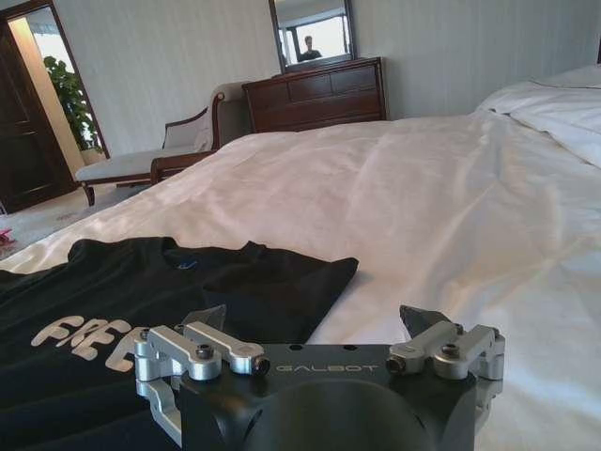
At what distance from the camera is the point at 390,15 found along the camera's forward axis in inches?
117.40

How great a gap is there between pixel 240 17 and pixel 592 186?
11.350 ft

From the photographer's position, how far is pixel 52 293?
1.617ft

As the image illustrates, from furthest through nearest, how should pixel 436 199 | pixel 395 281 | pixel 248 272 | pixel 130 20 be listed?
pixel 130 20
pixel 436 199
pixel 248 272
pixel 395 281

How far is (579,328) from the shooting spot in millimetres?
276

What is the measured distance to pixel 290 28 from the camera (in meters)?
3.195

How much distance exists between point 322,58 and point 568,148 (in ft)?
9.449

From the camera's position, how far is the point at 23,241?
3.025 metres

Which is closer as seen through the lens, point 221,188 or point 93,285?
point 93,285

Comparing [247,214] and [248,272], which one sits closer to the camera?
[248,272]

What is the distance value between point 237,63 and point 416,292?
358.5cm

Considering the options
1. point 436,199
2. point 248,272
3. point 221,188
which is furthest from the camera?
point 221,188

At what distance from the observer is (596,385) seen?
23.1cm

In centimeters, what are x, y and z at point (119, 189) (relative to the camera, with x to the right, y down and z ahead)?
(-198.3, -45.1, 413.2)

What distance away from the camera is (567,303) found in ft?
1.002

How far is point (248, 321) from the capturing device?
0.362m

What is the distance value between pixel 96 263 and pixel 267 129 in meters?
2.766

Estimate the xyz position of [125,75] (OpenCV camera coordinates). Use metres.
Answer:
(-1.800, -1.629, 3.860)

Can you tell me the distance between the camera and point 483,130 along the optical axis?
0.975 meters

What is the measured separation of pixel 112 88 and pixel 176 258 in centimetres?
419.4

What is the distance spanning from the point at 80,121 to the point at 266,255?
539.6 cm

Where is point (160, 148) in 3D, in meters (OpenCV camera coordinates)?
(-1.504, -0.894, 4.075)

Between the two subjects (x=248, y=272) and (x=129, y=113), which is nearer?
(x=248, y=272)
